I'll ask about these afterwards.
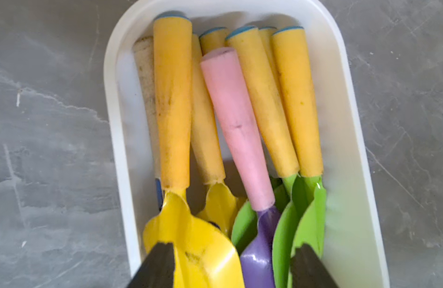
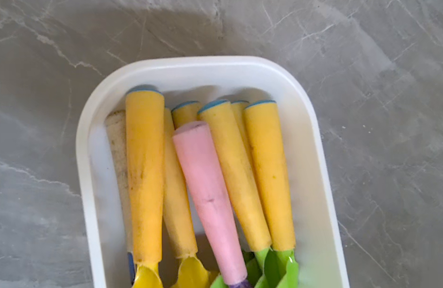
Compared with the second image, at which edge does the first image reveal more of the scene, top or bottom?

bottom

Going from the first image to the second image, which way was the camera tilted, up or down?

up

